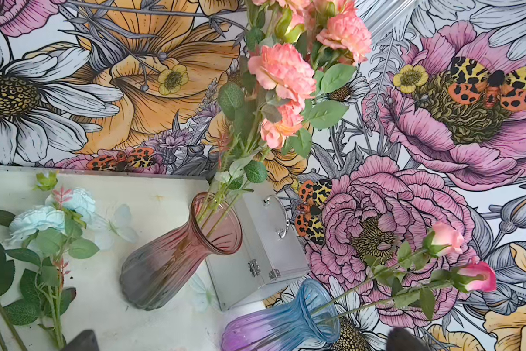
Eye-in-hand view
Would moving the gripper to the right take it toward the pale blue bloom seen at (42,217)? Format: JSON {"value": false}
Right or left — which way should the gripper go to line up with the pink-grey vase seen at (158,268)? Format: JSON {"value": "left"}
